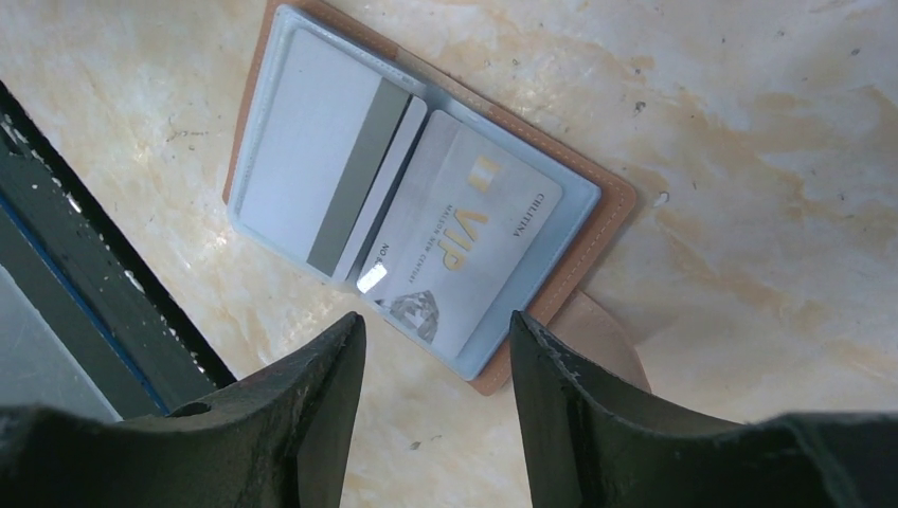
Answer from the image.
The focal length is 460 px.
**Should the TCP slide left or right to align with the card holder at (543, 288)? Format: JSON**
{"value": "right"}

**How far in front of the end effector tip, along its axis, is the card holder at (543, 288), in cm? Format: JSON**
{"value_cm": 1.8}

